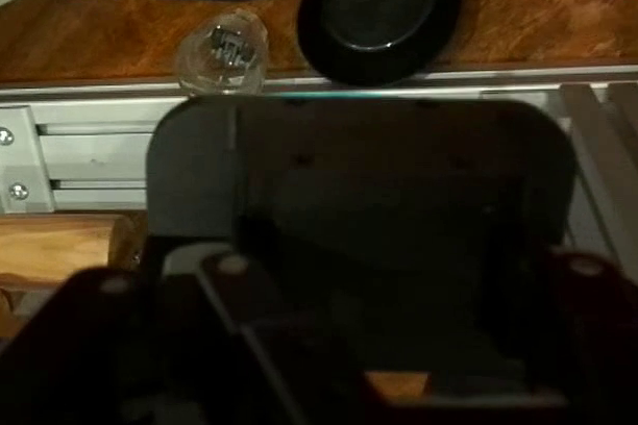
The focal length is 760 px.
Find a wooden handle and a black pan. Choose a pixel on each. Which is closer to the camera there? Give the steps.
Wooden handle: pixel (13, 250), depth ≈ 37.1 cm
Black pan: pixel (378, 10), depth ≈ 44.7 cm
Depths: 37.1 < 44.7
Closer to the camera: wooden handle
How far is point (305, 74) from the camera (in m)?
0.466
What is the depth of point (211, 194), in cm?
16.8
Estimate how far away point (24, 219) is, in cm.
38.3
